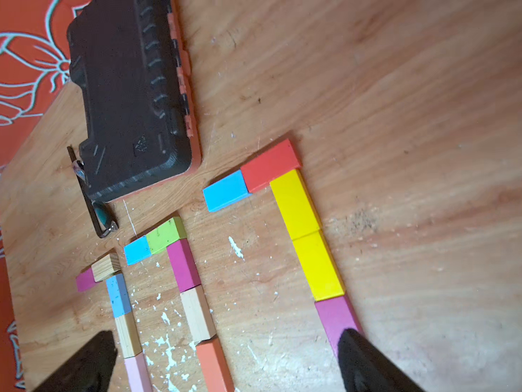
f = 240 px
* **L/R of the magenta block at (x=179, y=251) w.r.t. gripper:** left
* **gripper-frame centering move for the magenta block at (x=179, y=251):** 6.8 cm to the left and 10.4 cm down
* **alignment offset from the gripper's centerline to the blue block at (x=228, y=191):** 0.1 cm to the left and 2.0 cm down
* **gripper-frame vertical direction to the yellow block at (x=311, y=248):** down
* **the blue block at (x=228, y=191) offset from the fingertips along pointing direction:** 19.5 cm
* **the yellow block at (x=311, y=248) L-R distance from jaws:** 7.9 cm to the right
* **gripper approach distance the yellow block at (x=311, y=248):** 12.9 cm
